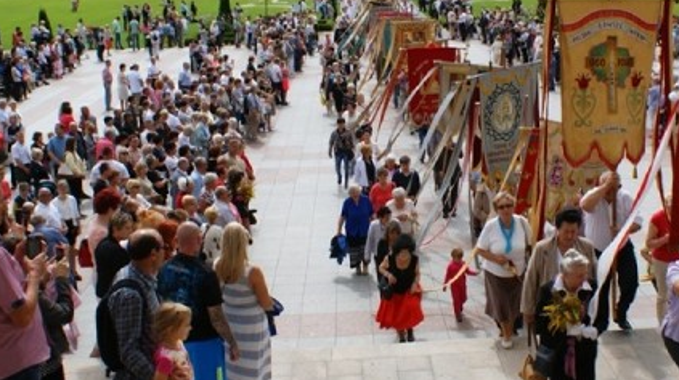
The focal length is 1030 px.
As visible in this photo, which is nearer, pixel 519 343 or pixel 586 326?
pixel 586 326

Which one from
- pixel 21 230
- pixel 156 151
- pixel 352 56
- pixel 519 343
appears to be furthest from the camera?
pixel 352 56

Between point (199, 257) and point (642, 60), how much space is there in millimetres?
5459

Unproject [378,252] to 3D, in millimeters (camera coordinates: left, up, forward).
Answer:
(-385, -615, 10235)

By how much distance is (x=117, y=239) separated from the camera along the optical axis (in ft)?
24.9

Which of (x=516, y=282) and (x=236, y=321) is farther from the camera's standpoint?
(x=516, y=282)

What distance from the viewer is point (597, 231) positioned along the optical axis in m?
9.26

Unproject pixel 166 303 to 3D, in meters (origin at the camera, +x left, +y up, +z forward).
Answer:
(0.92, -0.60, 5.64)

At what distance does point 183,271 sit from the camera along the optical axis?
6.55 metres

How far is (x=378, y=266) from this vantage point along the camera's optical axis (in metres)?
10.00

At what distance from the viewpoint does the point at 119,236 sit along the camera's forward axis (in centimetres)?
758

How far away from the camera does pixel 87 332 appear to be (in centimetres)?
1106

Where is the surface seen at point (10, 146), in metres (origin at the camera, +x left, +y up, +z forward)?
(5.69, 0.77, 18.46)

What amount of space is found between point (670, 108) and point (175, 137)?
10.5 metres

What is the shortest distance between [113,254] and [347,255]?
6.30 m

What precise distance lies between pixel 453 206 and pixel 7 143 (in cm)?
888

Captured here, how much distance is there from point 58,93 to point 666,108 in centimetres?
2588

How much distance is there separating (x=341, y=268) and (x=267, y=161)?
310 inches

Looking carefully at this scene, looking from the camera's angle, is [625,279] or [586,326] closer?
[586,326]

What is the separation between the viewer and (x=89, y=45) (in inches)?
1734

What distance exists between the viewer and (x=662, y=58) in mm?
9937

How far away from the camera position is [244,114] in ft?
75.9

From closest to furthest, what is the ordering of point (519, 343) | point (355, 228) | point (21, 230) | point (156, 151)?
point (519, 343)
point (21, 230)
point (355, 228)
point (156, 151)
